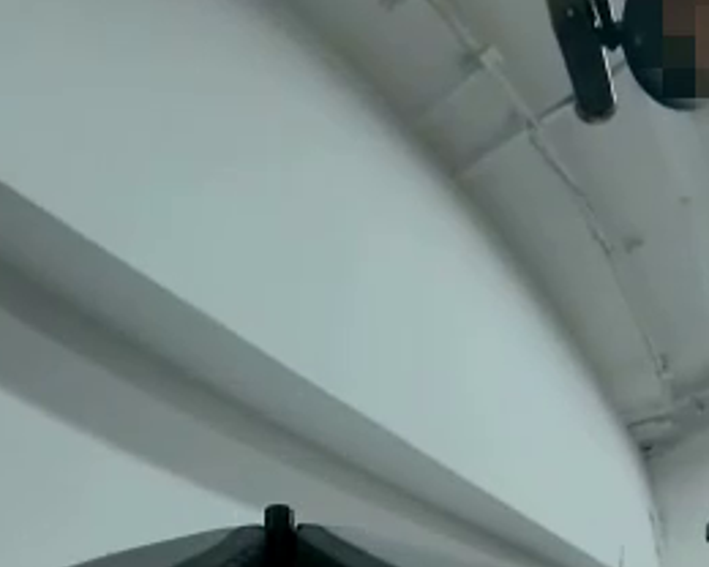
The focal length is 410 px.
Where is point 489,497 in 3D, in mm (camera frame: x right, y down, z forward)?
(328, 488, 884)

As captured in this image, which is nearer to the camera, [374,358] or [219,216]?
[219,216]

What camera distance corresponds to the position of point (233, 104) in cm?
84.6

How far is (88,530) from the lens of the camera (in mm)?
381

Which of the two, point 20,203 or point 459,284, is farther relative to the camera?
point 459,284

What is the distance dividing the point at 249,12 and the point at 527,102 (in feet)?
4.833

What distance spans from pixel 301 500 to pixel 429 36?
1.886m

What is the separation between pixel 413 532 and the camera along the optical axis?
0.845 meters

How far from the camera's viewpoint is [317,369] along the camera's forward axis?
0.618 metres

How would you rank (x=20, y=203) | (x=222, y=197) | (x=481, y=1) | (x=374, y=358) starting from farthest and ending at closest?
(x=481, y=1) > (x=374, y=358) > (x=222, y=197) > (x=20, y=203)

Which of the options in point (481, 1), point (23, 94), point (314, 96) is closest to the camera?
point (23, 94)

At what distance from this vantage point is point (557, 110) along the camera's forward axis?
76.22 inches

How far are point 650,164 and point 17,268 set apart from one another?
299.7 centimetres

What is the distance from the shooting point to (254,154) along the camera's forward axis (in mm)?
804

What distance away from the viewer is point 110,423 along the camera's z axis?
47.7 centimetres

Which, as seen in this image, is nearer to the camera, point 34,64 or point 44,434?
point 44,434

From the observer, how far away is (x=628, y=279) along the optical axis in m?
2.869

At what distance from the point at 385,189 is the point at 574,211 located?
5.023 ft

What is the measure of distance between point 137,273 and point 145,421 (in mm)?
224

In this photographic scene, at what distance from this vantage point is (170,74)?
72.6 cm

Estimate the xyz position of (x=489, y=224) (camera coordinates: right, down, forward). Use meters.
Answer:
(0.751, -0.329, 2.305)

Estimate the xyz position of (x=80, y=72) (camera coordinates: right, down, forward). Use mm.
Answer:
(-423, -355, 541)

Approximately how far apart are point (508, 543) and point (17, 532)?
4.373 feet
